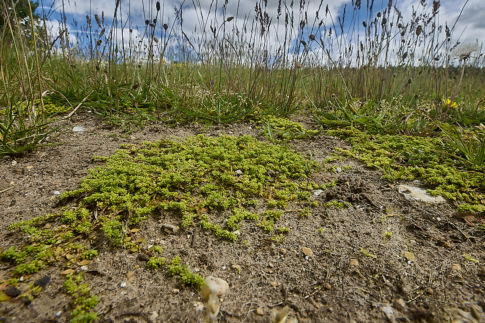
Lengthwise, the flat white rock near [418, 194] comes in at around two inches.
